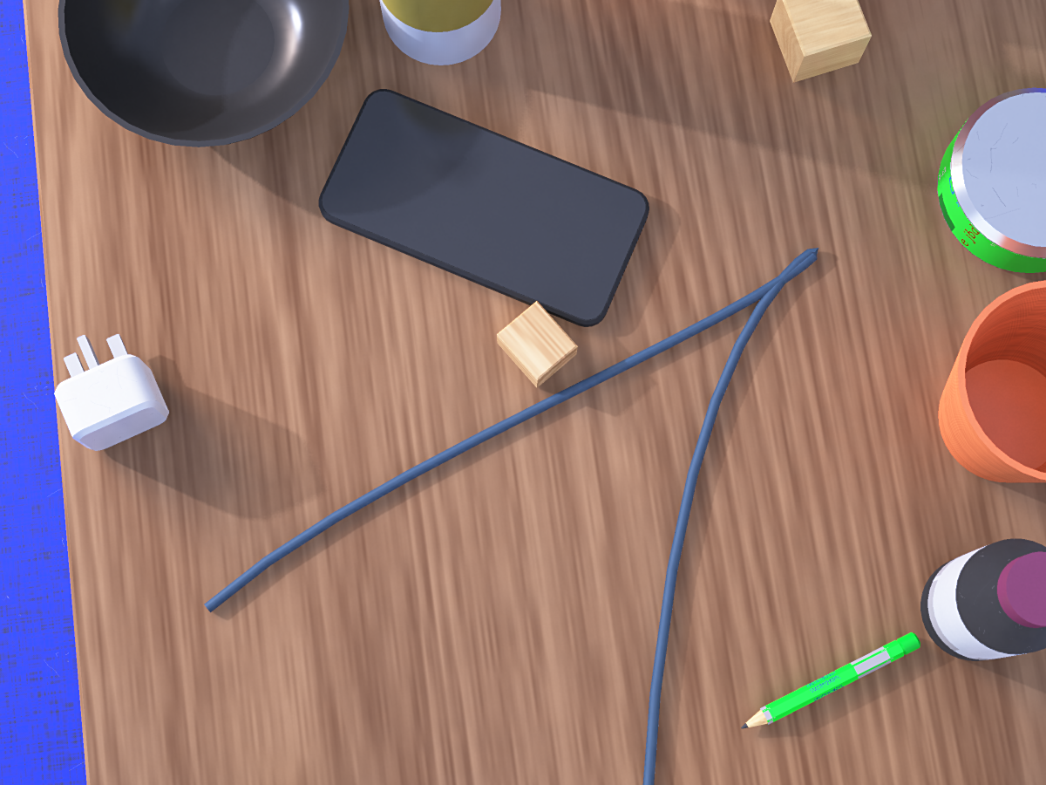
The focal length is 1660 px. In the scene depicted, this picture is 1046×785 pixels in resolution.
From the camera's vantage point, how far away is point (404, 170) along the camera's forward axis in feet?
2.671

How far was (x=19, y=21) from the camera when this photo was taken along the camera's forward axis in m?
1.708

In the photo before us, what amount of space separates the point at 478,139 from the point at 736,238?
13.6 cm

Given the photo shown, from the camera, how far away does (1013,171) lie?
0.786m

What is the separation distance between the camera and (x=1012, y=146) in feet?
2.588

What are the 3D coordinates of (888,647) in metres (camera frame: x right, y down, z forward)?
(0.169, 0.118, 0.769)

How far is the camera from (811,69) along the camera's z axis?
82.0 cm

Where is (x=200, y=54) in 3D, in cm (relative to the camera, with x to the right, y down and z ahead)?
(-16.1, -16.9, 83.1)

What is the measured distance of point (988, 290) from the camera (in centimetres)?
81.1

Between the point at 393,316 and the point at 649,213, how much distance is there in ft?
0.446

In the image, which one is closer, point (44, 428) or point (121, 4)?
point (121, 4)

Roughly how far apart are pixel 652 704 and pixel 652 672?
0.051 ft

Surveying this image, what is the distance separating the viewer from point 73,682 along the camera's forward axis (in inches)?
61.89

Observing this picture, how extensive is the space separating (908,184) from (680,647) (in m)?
0.255

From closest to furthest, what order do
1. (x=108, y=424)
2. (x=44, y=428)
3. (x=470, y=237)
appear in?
1. (x=108, y=424)
2. (x=470, y=237)
3. (x=44, y=428)

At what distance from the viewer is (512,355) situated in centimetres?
79.3
